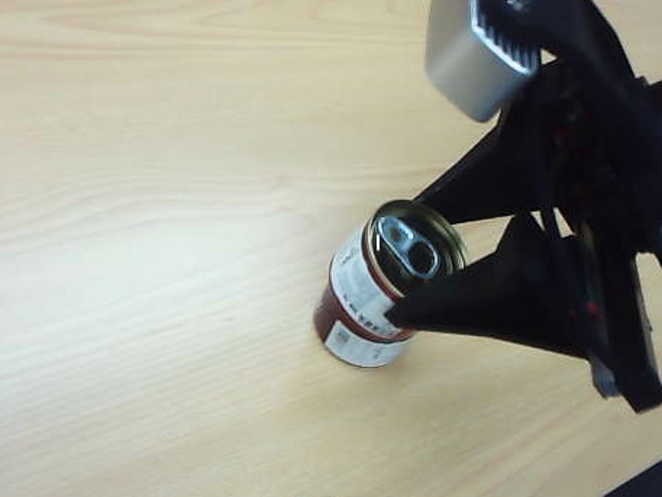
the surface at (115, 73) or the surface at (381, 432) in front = the surface at (381, 432)
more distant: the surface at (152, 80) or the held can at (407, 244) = the surface at (152, 80)
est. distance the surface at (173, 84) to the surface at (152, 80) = 0.012 m
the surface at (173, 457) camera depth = 0.289 m
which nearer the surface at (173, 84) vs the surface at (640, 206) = the surface at (640, 206)
